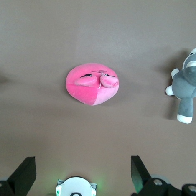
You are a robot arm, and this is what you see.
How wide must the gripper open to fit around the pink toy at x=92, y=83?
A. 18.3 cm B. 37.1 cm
A
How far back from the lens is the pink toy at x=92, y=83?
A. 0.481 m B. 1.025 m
A
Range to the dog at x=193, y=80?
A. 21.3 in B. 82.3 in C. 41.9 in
A
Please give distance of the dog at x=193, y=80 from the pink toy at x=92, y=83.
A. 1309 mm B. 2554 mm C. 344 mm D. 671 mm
C
